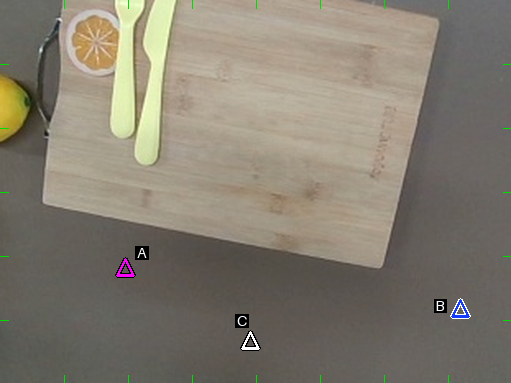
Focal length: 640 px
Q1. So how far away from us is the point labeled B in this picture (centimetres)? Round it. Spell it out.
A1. Sixty-two centimetres.

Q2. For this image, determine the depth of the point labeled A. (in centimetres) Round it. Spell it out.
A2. Sixty-four centimetres.

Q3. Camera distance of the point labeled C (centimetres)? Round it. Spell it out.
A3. Sixty-five centimetres.

